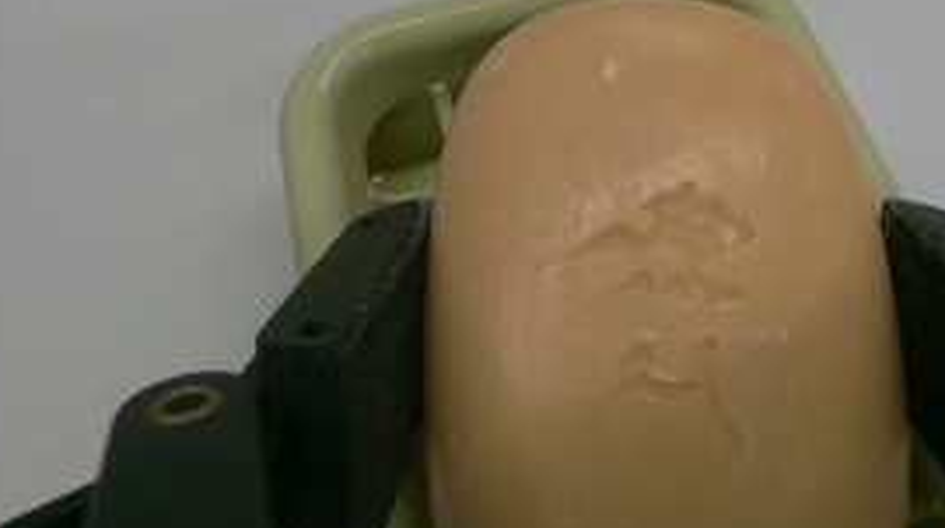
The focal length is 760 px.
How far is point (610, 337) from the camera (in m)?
0.07
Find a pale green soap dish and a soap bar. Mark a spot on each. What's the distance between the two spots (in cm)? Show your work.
Pale green soap dish: at (372, 92), depth ~ 12.3 cm
Soap bar: at (666, 414), depth ~ 7.3 cm
Gap in the image plane ~ 5.7 cm
Depth gap = 12.3 - 7.3 = 5.0 cm
Distance = sqrt(gap in the image plane**2 + depth gap**2) = sqrt(5.7**2 + 5.0**2) = 7.6 cm
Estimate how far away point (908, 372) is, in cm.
8.7
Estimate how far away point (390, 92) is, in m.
0.12
